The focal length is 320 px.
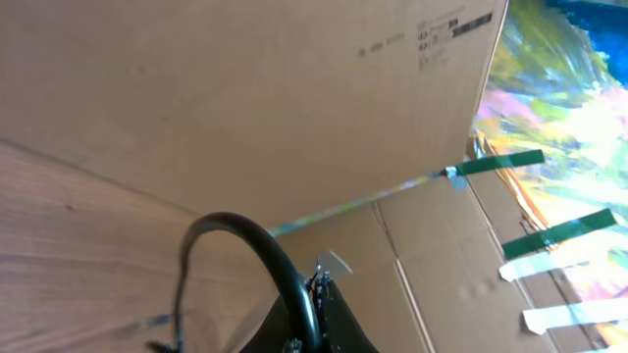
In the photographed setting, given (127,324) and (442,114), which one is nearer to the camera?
(127,324)

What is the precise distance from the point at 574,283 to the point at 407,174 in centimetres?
53.1

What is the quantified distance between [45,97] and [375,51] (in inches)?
18.35

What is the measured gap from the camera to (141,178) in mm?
625

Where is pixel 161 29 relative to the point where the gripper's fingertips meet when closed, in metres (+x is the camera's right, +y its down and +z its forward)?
(-0.184, -0.211, 0.285)

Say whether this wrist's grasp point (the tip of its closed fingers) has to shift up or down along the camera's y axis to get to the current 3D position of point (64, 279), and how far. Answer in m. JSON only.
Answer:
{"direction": "down", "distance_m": 0.112}

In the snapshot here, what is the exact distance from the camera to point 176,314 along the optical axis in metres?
0.628

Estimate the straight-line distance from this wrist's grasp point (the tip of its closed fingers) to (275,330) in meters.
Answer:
0.035

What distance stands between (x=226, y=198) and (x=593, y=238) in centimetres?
100.6

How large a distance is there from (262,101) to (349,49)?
16.4 centimetres

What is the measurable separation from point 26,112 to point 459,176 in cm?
106.5

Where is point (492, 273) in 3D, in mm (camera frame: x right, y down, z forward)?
(518, 281, 926)

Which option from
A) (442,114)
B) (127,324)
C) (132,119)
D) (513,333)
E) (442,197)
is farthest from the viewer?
(442,197)

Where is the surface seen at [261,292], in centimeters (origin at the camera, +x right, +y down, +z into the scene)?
(-17.0, 36.8, 101.2)

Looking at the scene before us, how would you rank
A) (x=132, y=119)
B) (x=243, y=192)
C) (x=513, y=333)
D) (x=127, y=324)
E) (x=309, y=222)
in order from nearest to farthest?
(x=132, y=119) < (x=127, y=324) < (x=243, y=192) < (x=513, y=333) < (x=309, y=222)

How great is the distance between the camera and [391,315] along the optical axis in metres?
0.970

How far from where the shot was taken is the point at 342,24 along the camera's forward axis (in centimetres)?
44.6

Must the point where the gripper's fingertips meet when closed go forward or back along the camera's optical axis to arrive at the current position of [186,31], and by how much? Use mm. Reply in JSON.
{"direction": "forward", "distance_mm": 297}

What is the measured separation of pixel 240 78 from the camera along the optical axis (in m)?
0.479

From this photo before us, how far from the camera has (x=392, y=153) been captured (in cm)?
82.8

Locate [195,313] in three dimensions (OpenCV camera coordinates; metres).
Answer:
(-0.257, 0.293, 0.682)

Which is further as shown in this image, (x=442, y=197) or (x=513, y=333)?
(x=442, y=197)

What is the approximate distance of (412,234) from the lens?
1031mm

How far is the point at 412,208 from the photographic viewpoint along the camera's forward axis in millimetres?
1058

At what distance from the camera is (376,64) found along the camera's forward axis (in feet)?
1.740

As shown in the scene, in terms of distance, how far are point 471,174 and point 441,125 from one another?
36.3 centimetres
